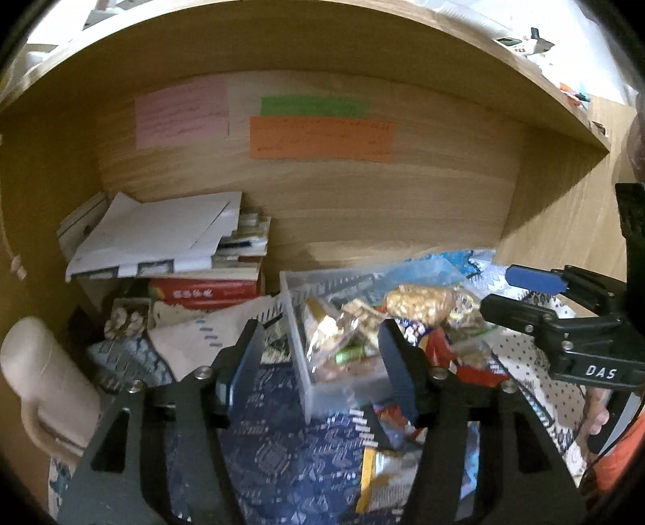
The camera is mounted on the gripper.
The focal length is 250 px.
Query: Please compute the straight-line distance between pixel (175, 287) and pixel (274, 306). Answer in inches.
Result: It comes to 5.3 in.
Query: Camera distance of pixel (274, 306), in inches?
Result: Around 12.8 in.
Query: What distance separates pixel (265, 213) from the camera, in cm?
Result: I'd say 35.8 cm.
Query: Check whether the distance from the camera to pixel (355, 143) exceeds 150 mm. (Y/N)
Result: Y.
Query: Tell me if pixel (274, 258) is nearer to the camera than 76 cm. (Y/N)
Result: Y.
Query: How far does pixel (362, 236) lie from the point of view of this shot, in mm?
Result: The camera is 411 mm from pixel (362, 236).
